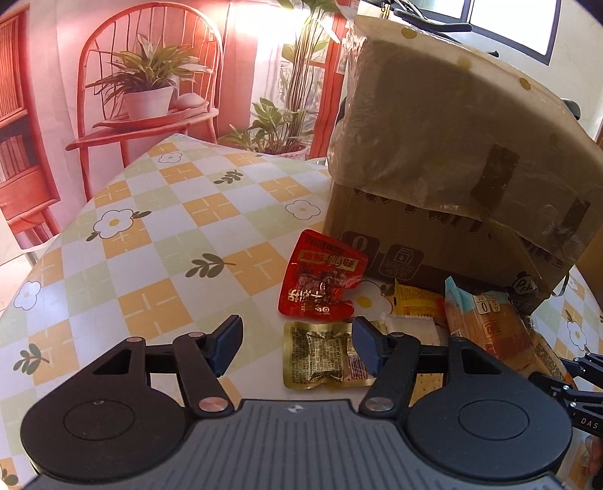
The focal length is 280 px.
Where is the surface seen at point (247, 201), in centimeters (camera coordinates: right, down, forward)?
(-6.2, -6.8, 34.9)

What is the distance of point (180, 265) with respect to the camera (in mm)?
259

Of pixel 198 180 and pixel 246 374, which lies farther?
pixel 198 180

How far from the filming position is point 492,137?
154mm

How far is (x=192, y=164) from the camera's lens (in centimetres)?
40.4

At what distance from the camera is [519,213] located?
185 millimetres

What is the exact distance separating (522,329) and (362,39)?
26.8 centimetres

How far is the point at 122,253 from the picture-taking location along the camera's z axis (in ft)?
0.844

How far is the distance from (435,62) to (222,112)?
2.546ft

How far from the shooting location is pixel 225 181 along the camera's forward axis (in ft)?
1.243

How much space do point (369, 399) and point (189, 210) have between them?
31.2 centimetres

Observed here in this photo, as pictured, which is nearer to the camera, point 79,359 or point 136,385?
point 136,385

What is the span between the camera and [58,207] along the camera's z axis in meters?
0.590

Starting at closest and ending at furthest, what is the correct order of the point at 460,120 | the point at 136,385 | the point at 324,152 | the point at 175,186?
the point at 136,385
the point at 460,120
the point at 175,186
the point at 324,152

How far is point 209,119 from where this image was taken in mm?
758

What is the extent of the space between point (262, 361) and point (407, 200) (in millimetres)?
167

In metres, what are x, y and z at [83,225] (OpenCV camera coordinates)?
(-0.265, -0.036, 0.277)

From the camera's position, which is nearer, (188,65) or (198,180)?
(198,180)

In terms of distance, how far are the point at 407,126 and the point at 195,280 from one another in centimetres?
21.9

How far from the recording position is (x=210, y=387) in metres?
0.066

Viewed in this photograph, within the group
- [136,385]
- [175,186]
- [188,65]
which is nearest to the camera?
[136,385]

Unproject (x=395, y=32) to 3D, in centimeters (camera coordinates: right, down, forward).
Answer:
(6.5, -14.6, 13.3)

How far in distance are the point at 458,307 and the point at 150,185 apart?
0.395 m
